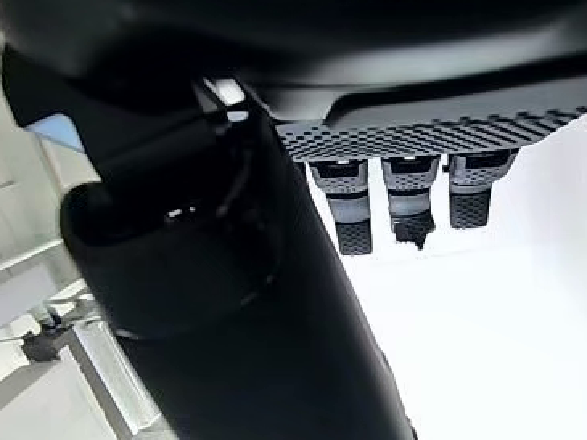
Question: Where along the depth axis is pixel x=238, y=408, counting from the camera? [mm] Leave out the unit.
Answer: 68

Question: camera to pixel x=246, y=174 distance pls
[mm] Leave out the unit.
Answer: 62

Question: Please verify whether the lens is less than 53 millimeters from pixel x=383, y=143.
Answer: No.

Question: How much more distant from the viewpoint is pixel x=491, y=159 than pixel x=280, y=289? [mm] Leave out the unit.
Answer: 69

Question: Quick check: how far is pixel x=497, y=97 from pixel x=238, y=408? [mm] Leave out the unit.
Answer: 54

